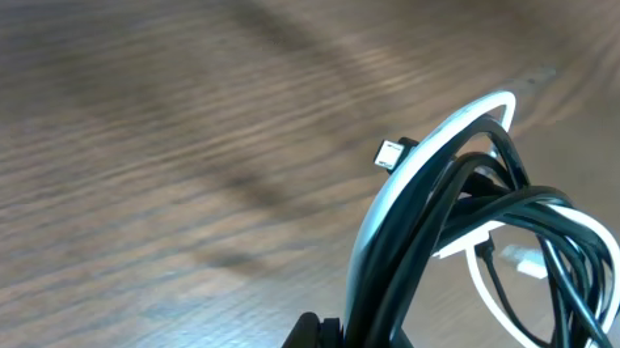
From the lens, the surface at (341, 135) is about 12 inches away.
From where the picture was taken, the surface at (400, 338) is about 3 inches away.
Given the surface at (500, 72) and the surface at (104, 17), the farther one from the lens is the surface at (500, 72).
